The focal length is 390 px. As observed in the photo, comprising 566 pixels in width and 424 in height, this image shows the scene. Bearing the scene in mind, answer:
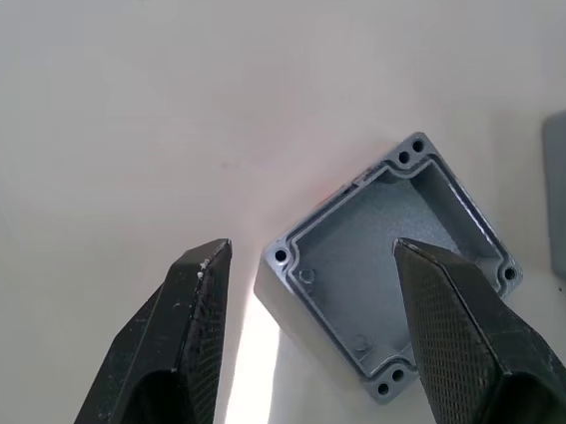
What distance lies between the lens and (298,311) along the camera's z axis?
146 mm

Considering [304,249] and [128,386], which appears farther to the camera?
[304,249]

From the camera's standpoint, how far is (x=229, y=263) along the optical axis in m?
0.094

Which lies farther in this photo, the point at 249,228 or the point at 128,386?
the point at 249,228

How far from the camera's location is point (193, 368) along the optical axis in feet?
0.202

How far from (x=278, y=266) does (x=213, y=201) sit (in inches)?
1.35

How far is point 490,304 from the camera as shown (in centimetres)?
6.5

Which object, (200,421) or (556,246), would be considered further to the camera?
(556,246)

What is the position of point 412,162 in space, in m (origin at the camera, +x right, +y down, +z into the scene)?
(0.048, -0.019, 0.147)

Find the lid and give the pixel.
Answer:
(389, 270)

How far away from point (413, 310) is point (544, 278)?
117mm

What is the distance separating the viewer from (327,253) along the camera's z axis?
0.151m

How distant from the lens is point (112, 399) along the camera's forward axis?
5.3 centimetres

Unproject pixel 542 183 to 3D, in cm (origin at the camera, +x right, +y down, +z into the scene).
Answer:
(11.4, -1.3, 17.3)

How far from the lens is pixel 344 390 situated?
0.146 m

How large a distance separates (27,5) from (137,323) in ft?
0.473

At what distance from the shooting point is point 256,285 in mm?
144
